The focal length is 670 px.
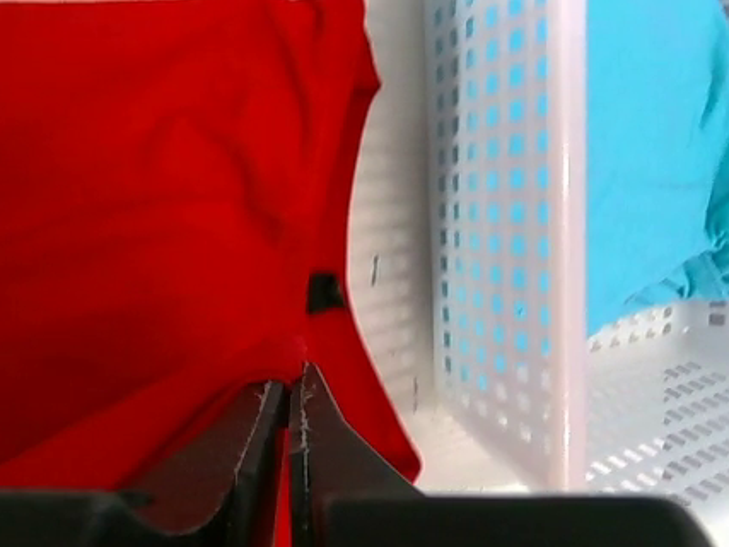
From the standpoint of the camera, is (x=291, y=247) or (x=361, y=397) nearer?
(x=291, y=247)

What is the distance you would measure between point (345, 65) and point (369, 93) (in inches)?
0.95

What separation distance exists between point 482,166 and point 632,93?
0.14 metres

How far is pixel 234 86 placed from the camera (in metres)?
0.23

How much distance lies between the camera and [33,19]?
199 mm

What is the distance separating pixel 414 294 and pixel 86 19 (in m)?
0.17

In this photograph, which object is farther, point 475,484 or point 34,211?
point 475,484

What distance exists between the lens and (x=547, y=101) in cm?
19.2

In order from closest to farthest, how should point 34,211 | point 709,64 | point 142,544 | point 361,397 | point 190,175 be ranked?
point 142,544 < point 34,211 < point 190,175 < point 361,397 < point 709,64

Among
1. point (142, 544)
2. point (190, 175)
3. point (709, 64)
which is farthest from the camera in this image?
point (709, 64)

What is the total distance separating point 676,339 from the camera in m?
0.40

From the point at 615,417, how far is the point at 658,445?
0.03 metres

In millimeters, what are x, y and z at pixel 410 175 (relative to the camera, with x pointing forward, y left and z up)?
(287, -19, 41)

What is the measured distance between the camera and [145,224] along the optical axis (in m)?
0.21

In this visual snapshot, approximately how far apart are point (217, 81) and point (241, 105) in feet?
0.04

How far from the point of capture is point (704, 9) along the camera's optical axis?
1.186ft

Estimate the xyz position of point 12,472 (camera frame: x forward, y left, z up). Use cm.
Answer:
(17.8, 9.9, -5.6)

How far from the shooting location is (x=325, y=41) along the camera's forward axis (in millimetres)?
240

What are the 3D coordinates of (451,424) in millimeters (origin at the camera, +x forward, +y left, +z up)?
(311, -40, -70)

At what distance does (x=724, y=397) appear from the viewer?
1.146 feet

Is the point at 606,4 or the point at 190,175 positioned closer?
the point at 190,175

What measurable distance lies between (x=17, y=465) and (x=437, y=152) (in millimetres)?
187

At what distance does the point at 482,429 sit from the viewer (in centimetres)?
25.1
